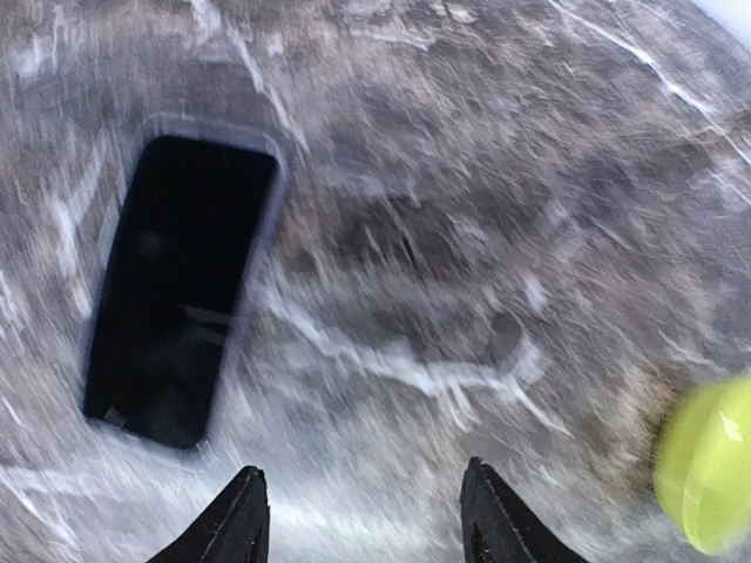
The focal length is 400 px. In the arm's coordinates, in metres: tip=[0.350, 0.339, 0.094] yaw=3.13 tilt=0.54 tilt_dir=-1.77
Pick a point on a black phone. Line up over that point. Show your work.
Black phone: at (196, 222)
Where the gripper would land: (347, 413)
Gap right in the picture ≈ -0.066 m
Gap up in the picture ≈ 0.084 m
Picture right, in the arm's axes = (cos(yaw), sin(yaw)) = (cos(3.13), sin(3.13)) = (-1.000, 0.012)
Picture up, in the arm's axes = (-sin(yaw), cos(yaw)) = (-0.012, -1.000)
Move = gap right × picture right + gap up × picture up = -0.066 × (-1.000, 0.012) + 0.084 × (-0.012, -1.000) = (0.065, -0.085) m
Goal = tip + move = (0.350, 0.339) + (0.065, -0.085) = (0.415, 0.254) m
Length of the move = √(0.065² + (-0.085)²) = 0.107 m
Already lined up (within 0.02 m)? 0.107 ≥ 0.02, so no
